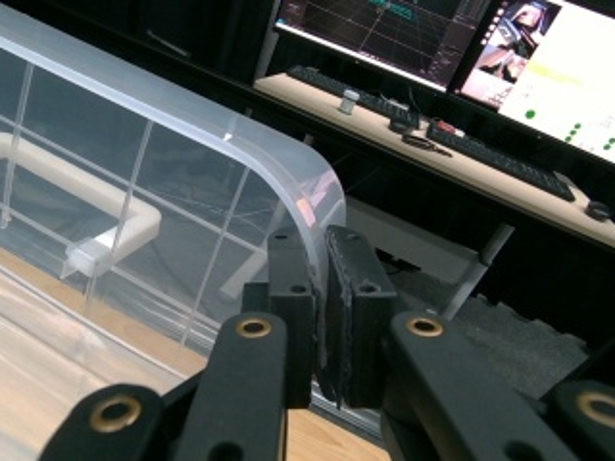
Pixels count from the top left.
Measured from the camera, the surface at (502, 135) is 143 centimeters away.
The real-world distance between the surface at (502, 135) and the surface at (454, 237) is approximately 56 centimeters.
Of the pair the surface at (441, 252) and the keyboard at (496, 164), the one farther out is the surface at (441, 252).
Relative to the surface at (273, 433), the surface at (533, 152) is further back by 138 centimeters.
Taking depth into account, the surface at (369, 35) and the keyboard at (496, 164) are 58 centimeters apart.
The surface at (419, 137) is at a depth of 112 centimeters.
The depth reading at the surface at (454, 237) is 187 centimeters.
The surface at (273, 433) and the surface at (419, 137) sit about 114 centimeters from each other.
